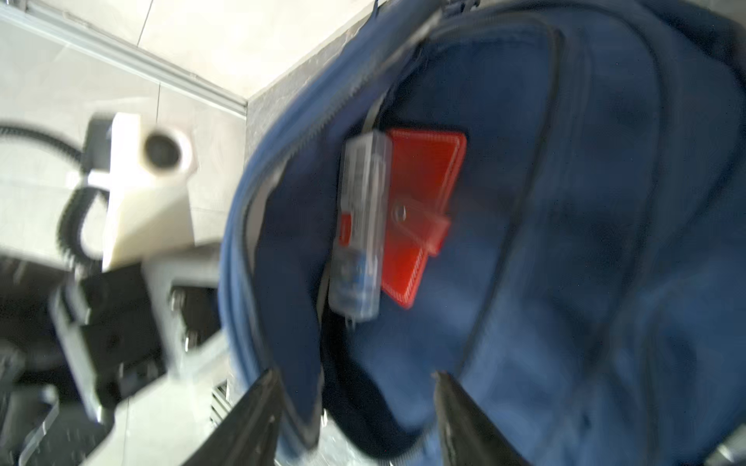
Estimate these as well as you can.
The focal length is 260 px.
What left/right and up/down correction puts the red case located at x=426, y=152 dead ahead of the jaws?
1.5 inches right, 2.2 inches up
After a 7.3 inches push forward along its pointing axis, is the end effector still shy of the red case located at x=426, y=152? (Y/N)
N
